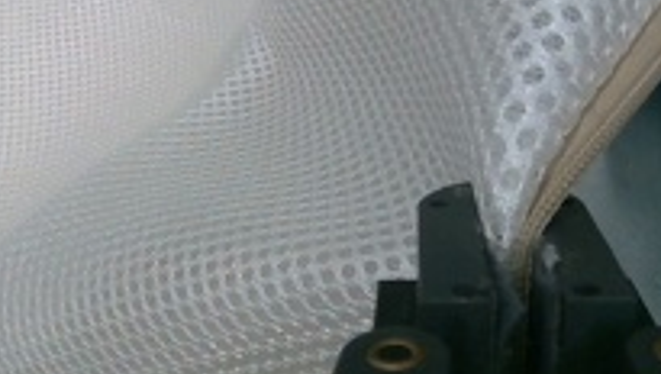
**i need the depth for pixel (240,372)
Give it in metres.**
0.156m

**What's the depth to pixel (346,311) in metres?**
0.134m

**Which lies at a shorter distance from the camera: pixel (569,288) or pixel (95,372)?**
pixel (569,288)

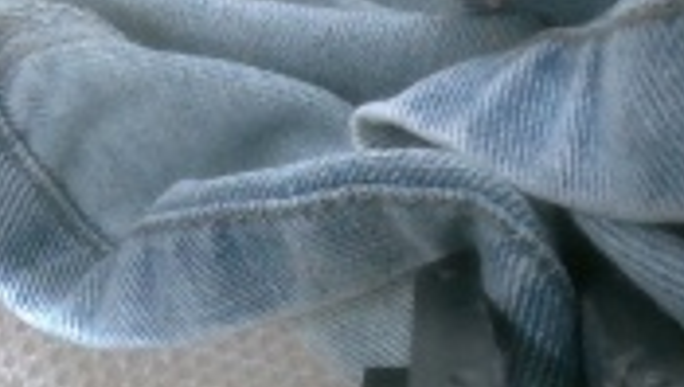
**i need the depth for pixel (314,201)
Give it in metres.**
0.095m

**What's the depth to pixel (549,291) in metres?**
0.084m

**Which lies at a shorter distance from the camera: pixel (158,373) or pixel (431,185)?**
pixel (431,185)

